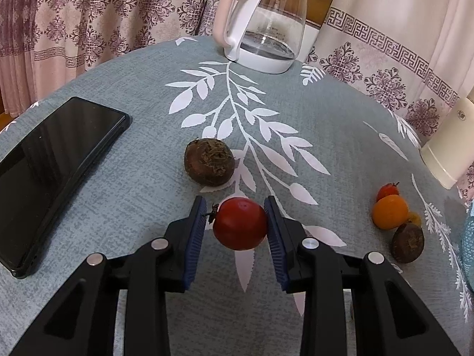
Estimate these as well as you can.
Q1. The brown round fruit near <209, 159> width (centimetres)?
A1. ~3.9 cm.

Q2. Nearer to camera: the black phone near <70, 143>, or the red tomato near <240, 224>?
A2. The red tomato.

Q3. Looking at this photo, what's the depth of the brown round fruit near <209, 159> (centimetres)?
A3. ~16.1 cm.

